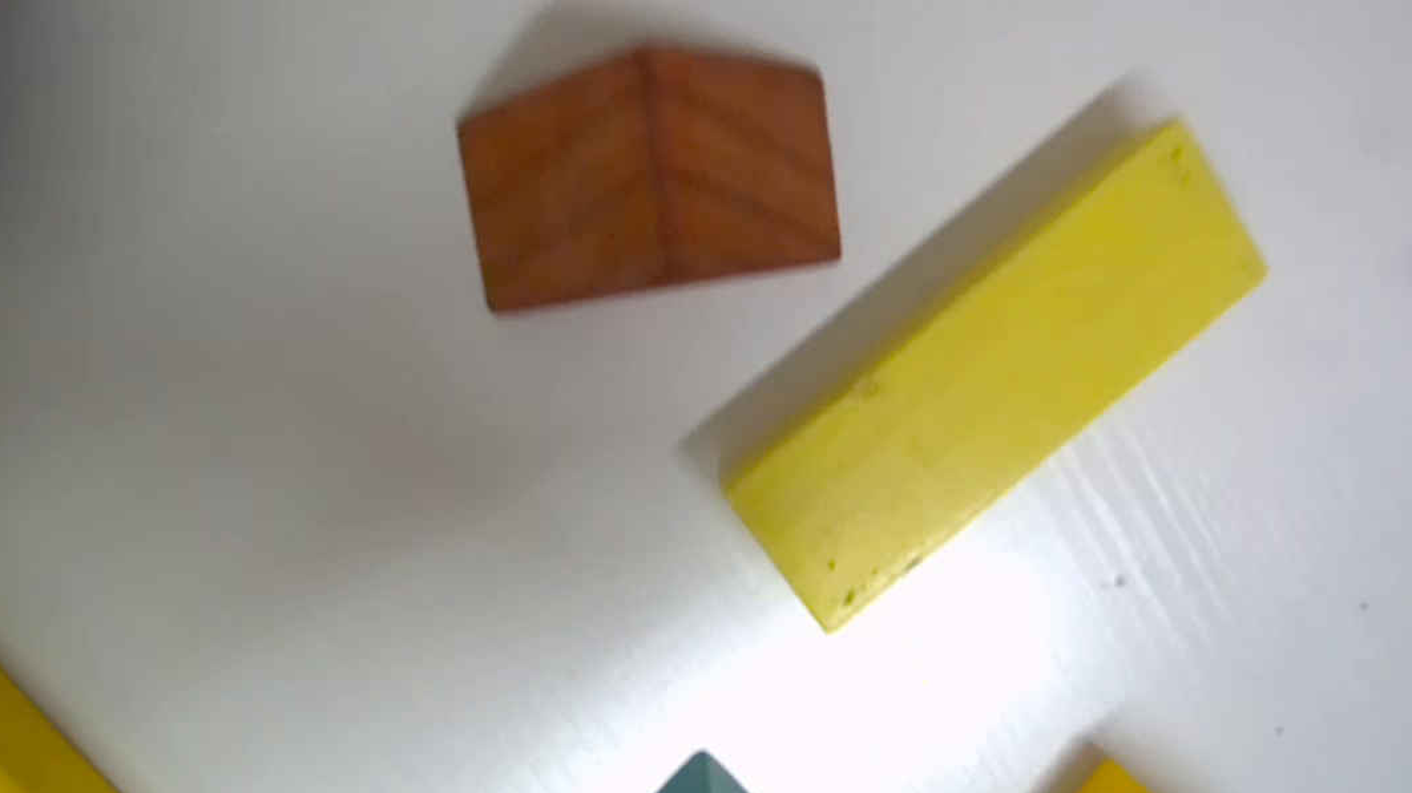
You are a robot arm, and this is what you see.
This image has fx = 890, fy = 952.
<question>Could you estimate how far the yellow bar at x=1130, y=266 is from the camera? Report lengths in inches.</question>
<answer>Maybe 5.4 inches.</answer>
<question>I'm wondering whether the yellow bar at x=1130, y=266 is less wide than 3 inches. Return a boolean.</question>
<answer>true</answer>
